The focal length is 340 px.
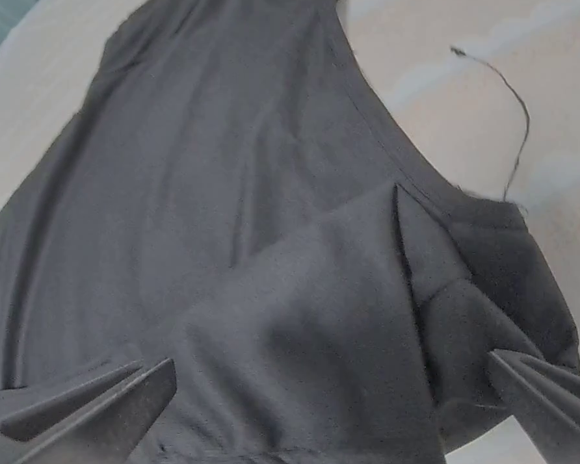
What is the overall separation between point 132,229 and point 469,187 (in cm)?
19.3

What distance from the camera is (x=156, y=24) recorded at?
26.0cm

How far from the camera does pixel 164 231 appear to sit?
19.3cm

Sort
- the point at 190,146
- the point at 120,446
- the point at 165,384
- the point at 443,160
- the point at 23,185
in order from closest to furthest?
the point at 120,446 → the point at 165,384 → the point at 443,160 → the point at 190,146 → the point at 23,185

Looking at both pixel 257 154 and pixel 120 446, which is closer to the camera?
pixel 120 446

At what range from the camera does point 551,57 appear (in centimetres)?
12.0

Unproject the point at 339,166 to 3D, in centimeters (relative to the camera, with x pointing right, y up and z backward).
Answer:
(2.3, 3.0, -15.4)

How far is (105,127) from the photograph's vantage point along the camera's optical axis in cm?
26.3

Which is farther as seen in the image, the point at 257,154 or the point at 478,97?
the point at 257,154

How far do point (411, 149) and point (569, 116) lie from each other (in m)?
0.074

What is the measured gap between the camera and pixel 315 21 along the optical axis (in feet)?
0.592

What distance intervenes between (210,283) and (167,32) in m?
0.227

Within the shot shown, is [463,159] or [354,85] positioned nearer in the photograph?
[463,159]

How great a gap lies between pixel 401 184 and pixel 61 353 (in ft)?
0.809

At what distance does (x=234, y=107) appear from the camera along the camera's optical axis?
0.195m

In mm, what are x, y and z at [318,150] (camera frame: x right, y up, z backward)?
(14, 40, -161)

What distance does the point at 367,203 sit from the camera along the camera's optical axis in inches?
5.30

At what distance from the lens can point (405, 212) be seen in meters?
0.128

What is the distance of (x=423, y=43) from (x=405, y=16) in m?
0.026

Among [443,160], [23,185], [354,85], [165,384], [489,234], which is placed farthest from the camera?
[23,185]

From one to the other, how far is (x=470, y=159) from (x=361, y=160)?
0.160 feet

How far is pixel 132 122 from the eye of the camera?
0.243m

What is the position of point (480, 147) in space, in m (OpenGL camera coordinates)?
(0.082, 0.036, -0.129)
